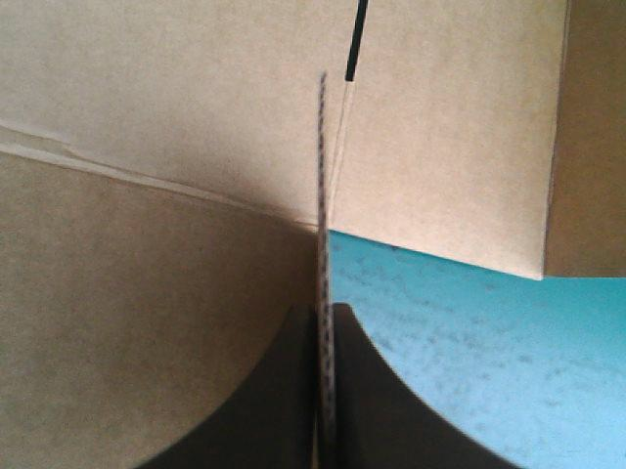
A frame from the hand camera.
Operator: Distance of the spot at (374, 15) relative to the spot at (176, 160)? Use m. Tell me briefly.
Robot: That's roughly 0.106 meters.
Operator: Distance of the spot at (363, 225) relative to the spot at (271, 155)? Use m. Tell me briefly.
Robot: That's roughly 0.047 meters.
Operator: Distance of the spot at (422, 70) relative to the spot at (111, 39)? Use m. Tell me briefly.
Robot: That's roughly 0.126 meters.
